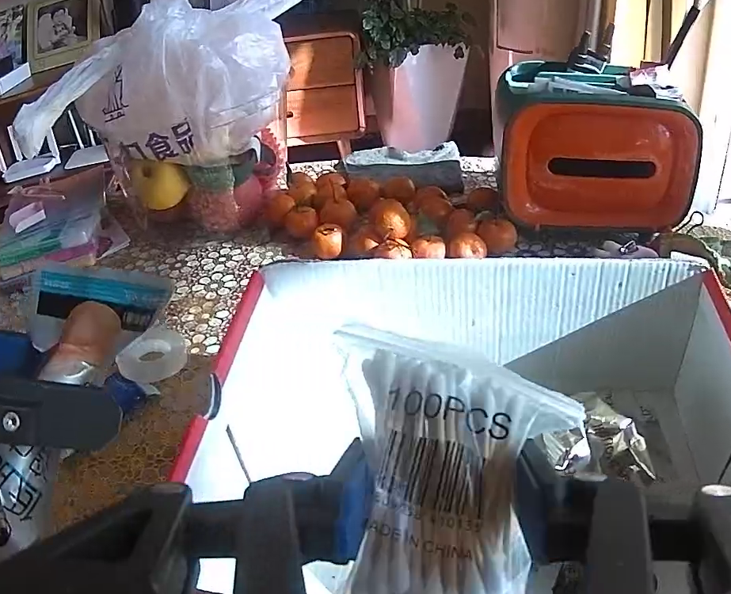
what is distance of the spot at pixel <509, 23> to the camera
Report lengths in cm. 147.7 cm
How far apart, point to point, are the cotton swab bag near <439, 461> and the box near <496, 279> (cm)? 22.0 cm
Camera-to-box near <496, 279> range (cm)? 33.5 cm
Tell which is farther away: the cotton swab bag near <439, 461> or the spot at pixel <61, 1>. the spot at pixel <61, 1>
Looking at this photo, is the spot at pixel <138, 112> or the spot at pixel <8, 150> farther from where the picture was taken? the spot at pixel <8, 150>
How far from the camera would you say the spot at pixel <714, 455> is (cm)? 28.1 cm
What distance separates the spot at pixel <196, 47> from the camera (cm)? 49.1 cm
